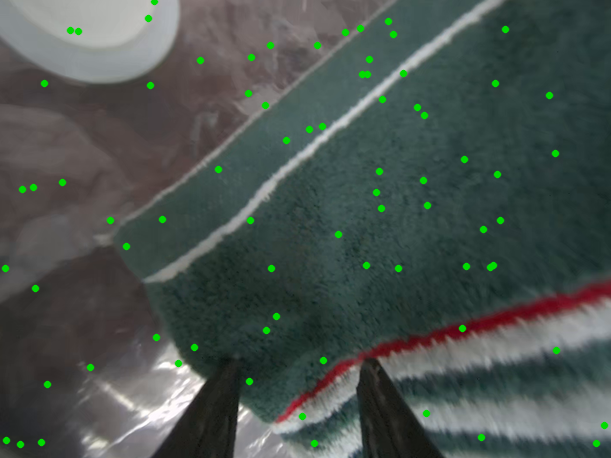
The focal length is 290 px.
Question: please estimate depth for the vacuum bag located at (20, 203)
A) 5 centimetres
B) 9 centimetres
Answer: B

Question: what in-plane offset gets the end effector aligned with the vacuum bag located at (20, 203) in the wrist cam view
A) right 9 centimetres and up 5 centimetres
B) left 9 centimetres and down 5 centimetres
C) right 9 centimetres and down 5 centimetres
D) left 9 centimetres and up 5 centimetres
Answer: D

